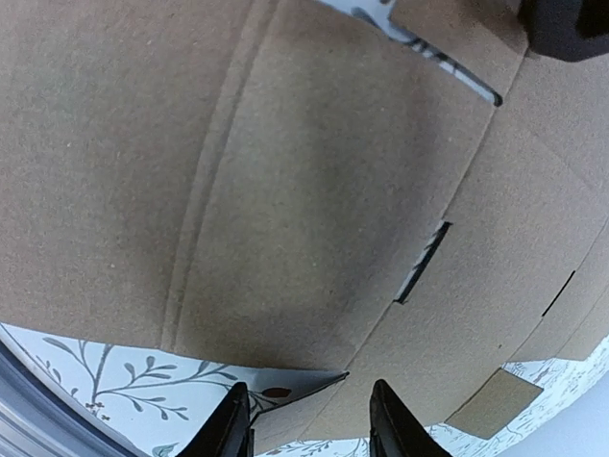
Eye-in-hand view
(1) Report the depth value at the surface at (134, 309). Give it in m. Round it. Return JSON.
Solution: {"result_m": 0.08}
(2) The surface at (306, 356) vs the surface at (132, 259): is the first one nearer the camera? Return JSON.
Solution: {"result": false}
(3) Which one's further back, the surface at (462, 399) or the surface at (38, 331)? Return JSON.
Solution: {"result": "surface at (462, 399)"}
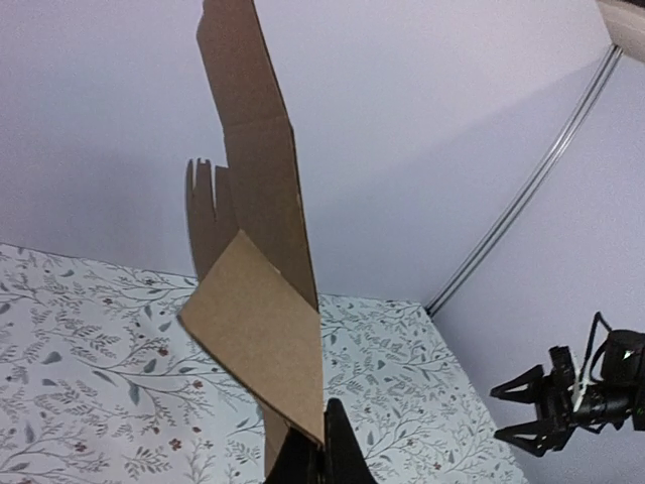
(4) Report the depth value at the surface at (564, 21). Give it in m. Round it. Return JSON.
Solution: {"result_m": 0.50}
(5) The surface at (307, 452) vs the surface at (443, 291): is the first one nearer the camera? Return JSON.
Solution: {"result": true}
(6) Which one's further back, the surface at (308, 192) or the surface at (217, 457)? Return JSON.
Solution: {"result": "surface at (308, 192)"}
